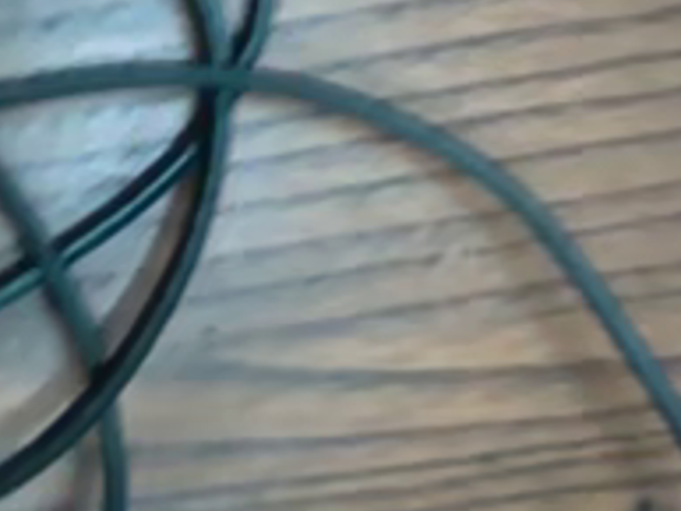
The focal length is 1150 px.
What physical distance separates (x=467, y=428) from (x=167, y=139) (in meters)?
0.074

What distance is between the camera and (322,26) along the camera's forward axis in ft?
0.643

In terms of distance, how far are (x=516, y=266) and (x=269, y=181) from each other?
0.157ft

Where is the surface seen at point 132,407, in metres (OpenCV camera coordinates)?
(-0.035, 0.025, 0.190)

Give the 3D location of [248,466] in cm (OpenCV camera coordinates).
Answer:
(-1.6, 3.6, 19.8)

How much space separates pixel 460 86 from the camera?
20.6 centimetres

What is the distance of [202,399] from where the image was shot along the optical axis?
194 millimetres

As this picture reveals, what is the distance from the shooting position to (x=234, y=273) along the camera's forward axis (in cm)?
19.4

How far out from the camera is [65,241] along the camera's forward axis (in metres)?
0.182

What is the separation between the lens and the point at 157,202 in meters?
0.189

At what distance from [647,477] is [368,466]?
54mm

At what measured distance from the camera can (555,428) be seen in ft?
0.713

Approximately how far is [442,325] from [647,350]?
40 millimetres

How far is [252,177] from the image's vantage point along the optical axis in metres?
0.194

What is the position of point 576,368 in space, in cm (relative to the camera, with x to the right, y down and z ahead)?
(4.1, 2.0, 21.8)

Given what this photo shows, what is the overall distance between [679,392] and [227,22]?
107mm

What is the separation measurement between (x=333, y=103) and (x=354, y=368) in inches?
1.80

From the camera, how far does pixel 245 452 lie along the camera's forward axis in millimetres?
198
